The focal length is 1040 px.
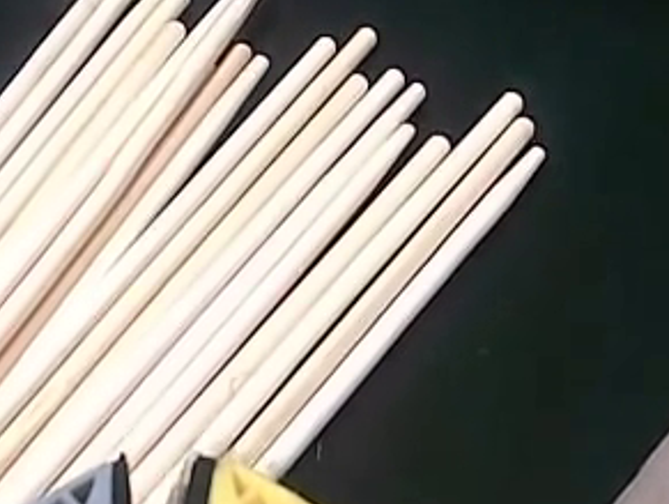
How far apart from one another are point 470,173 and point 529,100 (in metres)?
0.03

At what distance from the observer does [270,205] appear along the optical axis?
245 mm

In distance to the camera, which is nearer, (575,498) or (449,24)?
(575,498)

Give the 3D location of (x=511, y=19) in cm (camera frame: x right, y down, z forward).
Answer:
(4.7, -6.2, 29.3)

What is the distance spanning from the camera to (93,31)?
0.27m

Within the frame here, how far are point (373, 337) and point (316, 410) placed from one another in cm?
2.3

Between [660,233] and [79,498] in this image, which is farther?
[660,233]

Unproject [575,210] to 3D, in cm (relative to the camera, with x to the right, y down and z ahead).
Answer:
(5.6, -0.9, 25.7)

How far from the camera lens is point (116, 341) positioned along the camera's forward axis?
220 mm

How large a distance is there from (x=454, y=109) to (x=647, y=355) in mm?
79

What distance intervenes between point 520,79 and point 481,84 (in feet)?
0.03

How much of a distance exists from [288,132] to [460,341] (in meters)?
0.07

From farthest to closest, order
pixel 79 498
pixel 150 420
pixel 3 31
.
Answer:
pixel 3 31 → pixel 150 420 → pixel 79 498

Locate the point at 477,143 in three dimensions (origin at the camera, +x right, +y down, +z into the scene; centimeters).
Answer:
(3.4, -2.6, 26.4)

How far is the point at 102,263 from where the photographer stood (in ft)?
0.76

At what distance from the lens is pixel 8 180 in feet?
0.80

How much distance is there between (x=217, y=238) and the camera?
239 mm

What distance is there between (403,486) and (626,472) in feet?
0.15

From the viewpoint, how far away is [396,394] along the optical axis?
0.22m

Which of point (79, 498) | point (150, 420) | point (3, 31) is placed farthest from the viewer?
point (3, 31)

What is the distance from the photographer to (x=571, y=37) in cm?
29.1

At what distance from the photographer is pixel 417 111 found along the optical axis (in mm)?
271

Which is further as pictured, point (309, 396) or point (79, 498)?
point (309, 396)
